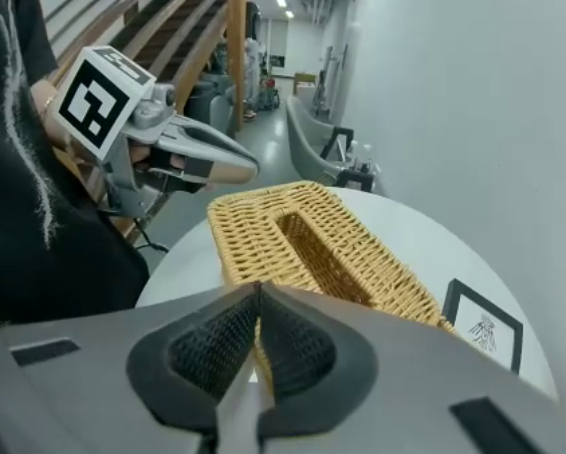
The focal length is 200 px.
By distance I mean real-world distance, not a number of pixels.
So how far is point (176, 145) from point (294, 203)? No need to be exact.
13 centimetres
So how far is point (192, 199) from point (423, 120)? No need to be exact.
152 centimetres
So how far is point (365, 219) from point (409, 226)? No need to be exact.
8 centimetres
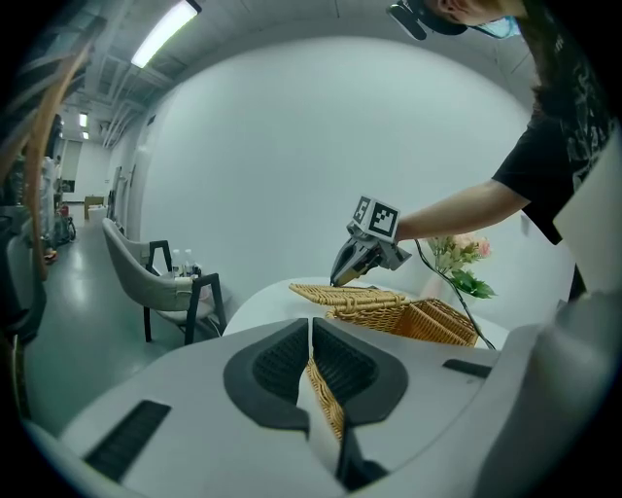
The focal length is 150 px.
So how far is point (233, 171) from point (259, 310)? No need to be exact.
77 centimetres
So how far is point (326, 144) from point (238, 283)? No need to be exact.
83 centimetres
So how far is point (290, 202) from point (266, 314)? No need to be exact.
50 centimetres
